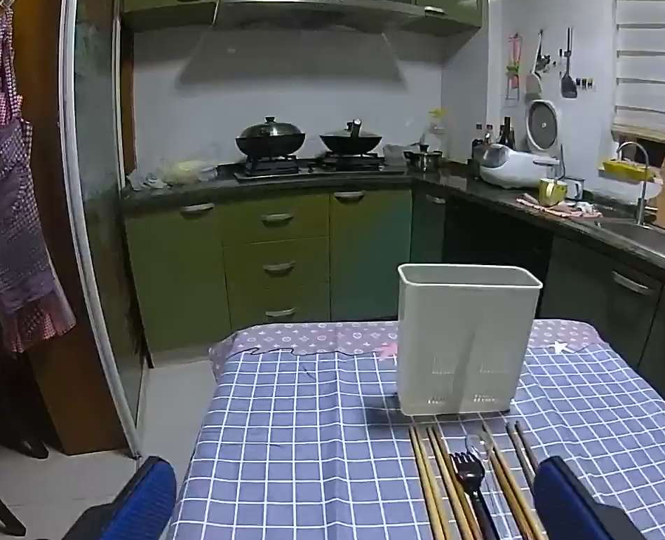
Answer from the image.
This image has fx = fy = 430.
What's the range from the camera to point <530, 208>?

The depth is 1.28 metres.

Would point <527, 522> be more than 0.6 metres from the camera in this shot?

no

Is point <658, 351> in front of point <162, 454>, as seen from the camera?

yes

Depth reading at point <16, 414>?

Somewhere near 1.24 metres.

